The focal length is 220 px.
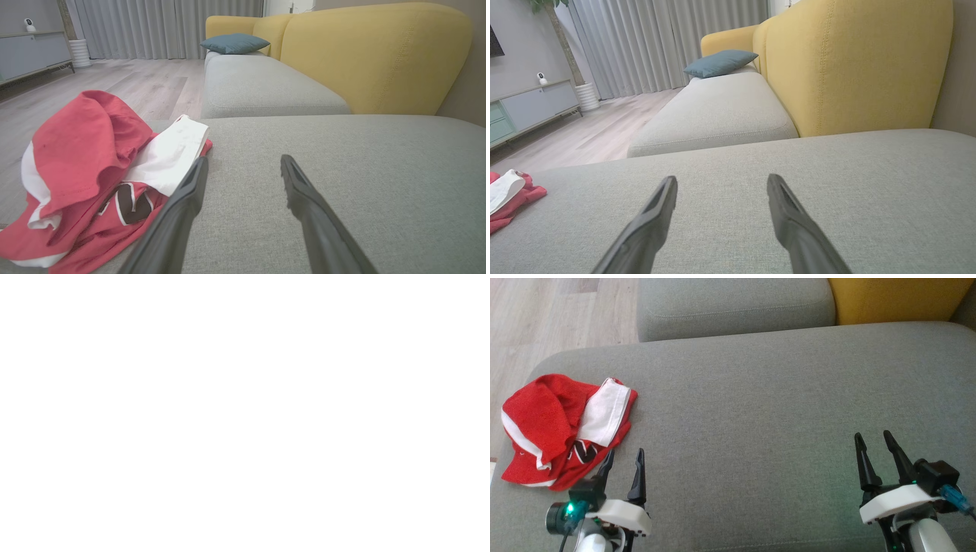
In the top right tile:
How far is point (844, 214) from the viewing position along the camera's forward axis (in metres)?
0.257

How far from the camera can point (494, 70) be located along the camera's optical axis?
85.26 inches

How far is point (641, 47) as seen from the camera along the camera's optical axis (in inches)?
143.73

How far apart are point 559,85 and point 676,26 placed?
188.2cm

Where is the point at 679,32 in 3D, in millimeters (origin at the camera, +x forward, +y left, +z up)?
(3595, 843, 1608)

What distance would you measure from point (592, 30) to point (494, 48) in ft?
5.386

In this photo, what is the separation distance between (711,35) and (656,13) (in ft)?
4.028

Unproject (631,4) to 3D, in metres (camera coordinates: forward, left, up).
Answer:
(3.430, 1.517, 1.972)

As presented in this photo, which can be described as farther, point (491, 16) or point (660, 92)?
point (660, 92)

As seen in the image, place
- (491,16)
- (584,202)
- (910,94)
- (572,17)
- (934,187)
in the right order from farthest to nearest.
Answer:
(572,17) → (491,16) → (910,94) → (584,202) → (934,187)

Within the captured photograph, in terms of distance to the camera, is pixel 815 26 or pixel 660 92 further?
pixel 660 92

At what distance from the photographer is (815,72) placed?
0.576 m

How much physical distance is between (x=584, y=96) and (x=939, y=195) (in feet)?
12.267

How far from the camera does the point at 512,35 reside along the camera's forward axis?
2.426m

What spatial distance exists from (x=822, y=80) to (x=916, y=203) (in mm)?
374

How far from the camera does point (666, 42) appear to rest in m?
3.640

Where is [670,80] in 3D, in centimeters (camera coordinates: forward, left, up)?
(385.0, 107.4, 95.1)

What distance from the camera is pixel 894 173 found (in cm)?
31.8

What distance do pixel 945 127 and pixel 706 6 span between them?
141.80 inches

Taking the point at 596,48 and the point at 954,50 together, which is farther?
the point at 596,48

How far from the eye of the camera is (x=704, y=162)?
0.427 m

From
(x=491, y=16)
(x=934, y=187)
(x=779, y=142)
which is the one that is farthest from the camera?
(x=491, y=16)

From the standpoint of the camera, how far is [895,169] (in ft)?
1.079
